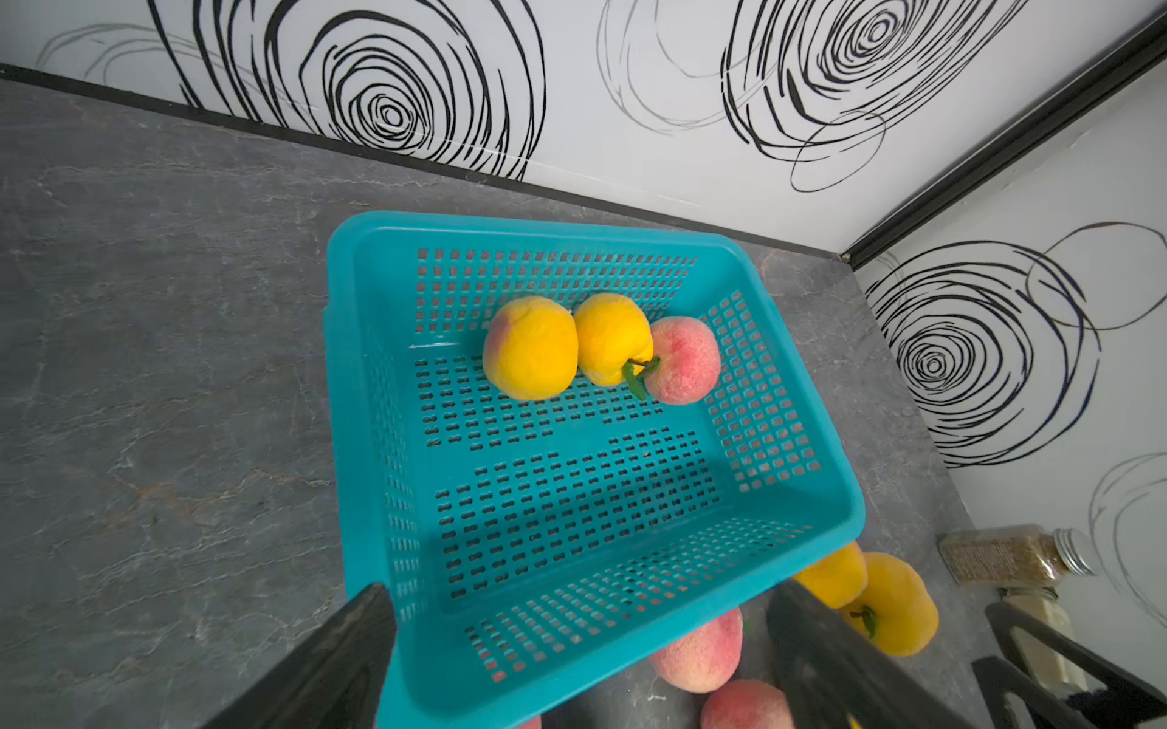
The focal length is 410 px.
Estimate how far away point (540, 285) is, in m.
0.337
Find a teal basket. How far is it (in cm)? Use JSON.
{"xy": [814, 479], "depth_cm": 34.0}
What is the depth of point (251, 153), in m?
0.347
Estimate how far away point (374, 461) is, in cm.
19.9
